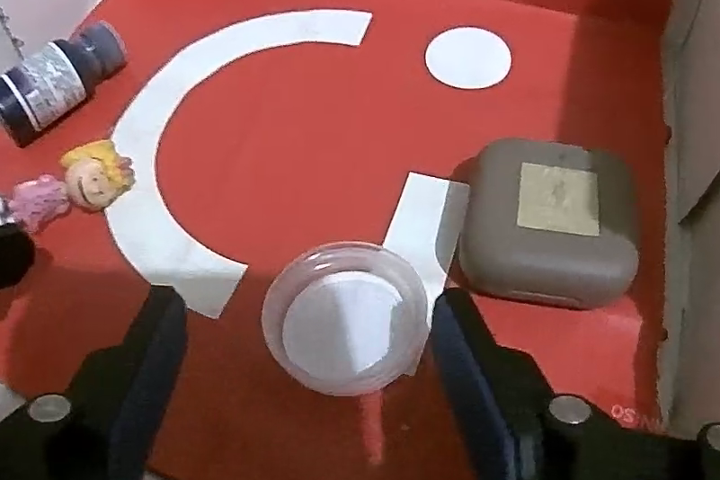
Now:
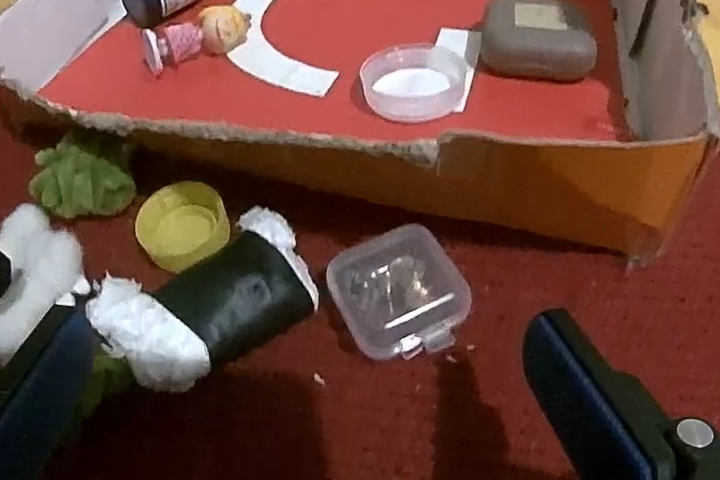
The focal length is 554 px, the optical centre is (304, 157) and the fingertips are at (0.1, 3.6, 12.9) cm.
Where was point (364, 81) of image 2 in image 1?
[278, 306]
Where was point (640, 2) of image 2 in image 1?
[711, 156]
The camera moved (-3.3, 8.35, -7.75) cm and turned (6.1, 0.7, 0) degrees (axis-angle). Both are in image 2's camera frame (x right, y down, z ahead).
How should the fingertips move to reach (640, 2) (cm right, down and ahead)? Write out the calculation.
Same point in image 1: (711, 156)
Lens distortion: too large to triangulate
Estimated depth ≈ 21.1 cm
Right of the camera ≈ 15.3 cm
Down from the camera ≈ -7.0 cm
From the fingertips = (right, down, depth) - fingertips = (15.3, -7.0, 21.1) - (0.1, 3.6, 12.9) = (15.2, -10.6, 8.2) cm
Would closing now pinch that exact spot? no
